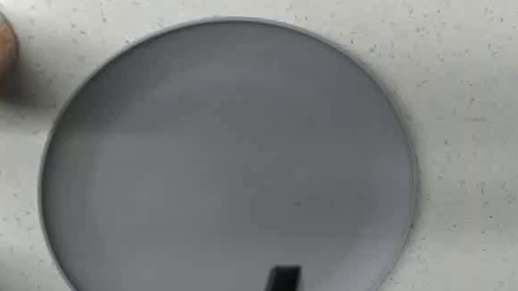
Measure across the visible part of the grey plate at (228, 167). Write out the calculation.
Actual size ~ 26.3 cm
Edges: (41, 206), (414, 158)
Size in pixels = sqrt((414 - 41)**2 + (206 - 158)**2) = 376 px
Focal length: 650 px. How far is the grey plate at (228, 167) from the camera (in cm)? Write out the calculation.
Distance from the camera = focal length * actual size / size in pixels = 650 * 26.3 / 376 = 45.5 cm
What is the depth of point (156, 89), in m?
0.429
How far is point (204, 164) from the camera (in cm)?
46.0
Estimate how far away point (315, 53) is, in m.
0.445
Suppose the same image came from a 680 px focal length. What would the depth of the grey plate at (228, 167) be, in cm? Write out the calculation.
Distance from the camera = focal length * actual size / size in pixels = 680 * 26.3 / 376 = 47.6 cm
